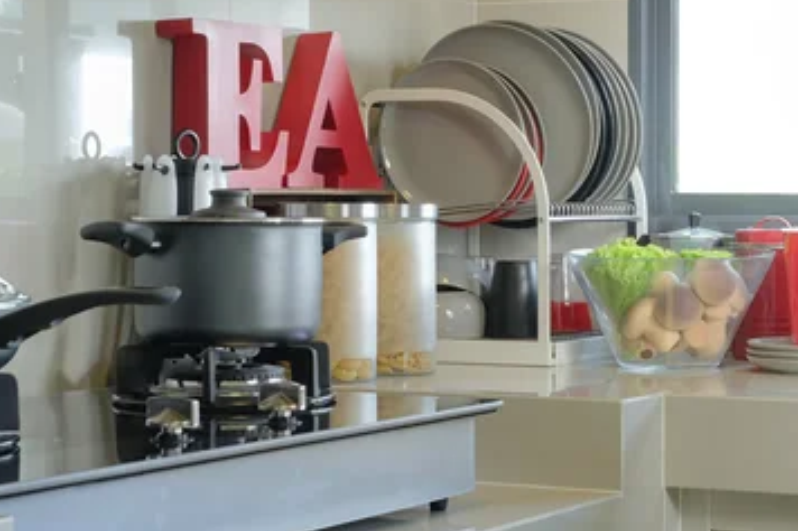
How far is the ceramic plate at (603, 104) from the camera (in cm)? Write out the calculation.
Edge pixels: (572, 32), (591, 197)
True size ≈ 23.7 cm
Apparent size = √((591 - 572)² + (197 - 32)²) = 166 px
Focal length ≈ 1770 px
Depth = focal length × true size / apparent size = 1770 × 23.7 / 166 = 252.7 cm
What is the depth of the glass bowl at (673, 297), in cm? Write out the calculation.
Edge pixels: (570, 256), (766, 274)
True size ≈ 24.7 cm
Apparent size = √((766 - 570)² + (274 - 256)²) = 197 px
Depth = focal length × true size / apparent size = 1770 × 24.7 / 197 = 221.9 cm
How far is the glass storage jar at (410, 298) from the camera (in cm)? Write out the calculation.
Edge pixels: (407, 202), (407, 375)
True size ≈ 21.6 cm
Apparent size = 375 - 202 = 173 px
Depth = focal length × true size / apparent size = 1770 × 21.6 / 173 = 221.0 cm
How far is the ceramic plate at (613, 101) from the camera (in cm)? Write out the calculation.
Edge pixels: (588, 37), (603, 198)
True size ≈ 23.2 cm
Apparent size = √((603 - 588)² + (198 - 37)²) = 162 px
Depth = focal length × true size / apparent size = 1770 × 23.2 / 162 = 253.5 cm
